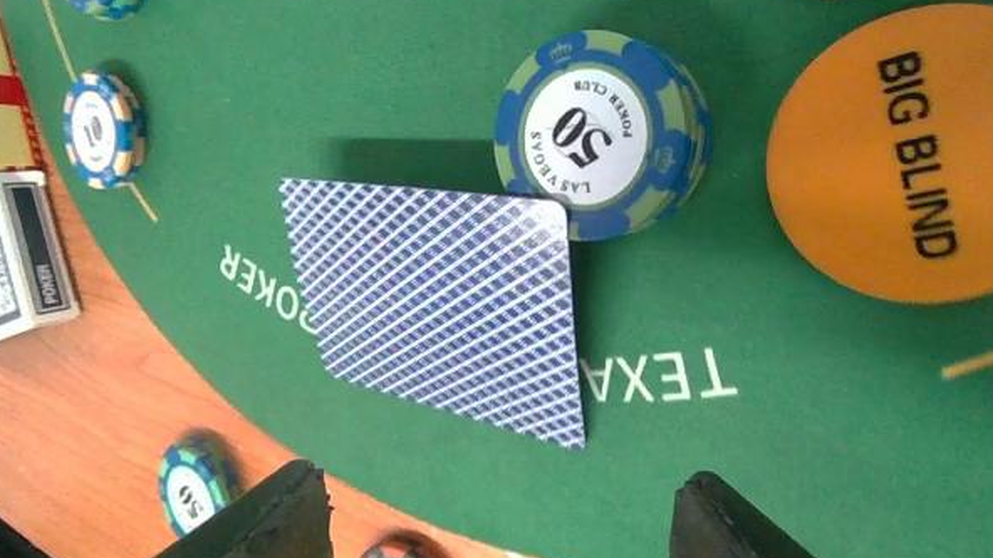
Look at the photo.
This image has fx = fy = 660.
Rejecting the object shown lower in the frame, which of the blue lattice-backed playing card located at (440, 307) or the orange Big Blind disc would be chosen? the orange Big Blind disc
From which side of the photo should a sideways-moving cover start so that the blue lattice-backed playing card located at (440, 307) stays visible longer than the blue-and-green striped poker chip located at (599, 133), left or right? right
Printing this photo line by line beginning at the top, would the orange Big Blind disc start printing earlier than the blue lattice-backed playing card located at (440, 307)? yes
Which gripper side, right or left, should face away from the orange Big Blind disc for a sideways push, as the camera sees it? left
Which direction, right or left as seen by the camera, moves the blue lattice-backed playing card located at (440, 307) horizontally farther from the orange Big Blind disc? left
